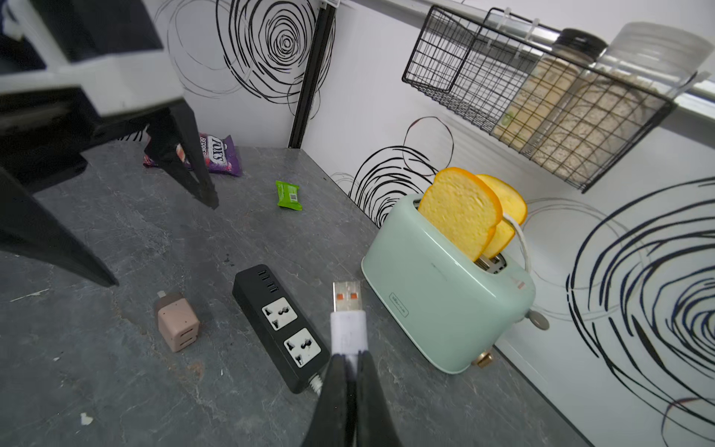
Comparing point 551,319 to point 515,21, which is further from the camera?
point 551,319

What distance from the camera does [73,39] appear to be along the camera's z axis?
101mm

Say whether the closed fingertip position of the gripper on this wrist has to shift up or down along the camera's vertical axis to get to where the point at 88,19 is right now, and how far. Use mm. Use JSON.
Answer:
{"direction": "up", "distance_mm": 124}

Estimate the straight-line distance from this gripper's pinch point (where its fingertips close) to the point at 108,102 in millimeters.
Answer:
155

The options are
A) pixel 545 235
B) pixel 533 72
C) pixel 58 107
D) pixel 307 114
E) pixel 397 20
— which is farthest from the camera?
pixel 307 114

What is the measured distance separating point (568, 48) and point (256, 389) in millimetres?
457

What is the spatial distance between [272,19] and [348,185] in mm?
420

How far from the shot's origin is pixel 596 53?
23.5 centimetres

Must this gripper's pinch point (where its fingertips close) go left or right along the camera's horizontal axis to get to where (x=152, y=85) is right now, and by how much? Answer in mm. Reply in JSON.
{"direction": "left", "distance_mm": 96}

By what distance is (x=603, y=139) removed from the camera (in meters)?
0.232

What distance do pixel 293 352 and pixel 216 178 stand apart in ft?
1.272

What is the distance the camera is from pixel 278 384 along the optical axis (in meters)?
0.287

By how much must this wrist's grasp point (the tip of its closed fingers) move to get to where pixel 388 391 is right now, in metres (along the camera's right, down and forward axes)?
(0.049, 0.157, 0.234)

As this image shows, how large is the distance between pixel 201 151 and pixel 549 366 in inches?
23.95

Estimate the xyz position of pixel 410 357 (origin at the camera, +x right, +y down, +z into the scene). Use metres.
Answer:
(0.092, 0.192, 0.380)

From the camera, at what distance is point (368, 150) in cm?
65.3

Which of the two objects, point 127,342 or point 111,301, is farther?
point 111,301

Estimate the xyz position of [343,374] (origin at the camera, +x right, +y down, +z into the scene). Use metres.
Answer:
(-0.002, 0.046, 0.081)

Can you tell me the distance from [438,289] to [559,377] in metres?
0.311

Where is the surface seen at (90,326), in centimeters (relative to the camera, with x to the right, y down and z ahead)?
(-27.2, 10.1, 26.1)

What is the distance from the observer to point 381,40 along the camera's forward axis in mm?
578

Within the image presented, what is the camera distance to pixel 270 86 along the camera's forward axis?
0.689 m

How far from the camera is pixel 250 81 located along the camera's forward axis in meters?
0.651

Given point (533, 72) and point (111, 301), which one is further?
point (111, 301)

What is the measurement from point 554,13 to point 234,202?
0.593 metres

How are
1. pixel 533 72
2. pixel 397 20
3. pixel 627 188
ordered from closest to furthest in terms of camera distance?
1. pixel 533 72
2. pixel 627 188
3. pixel 397 20

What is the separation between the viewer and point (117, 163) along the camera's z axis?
44.5cm
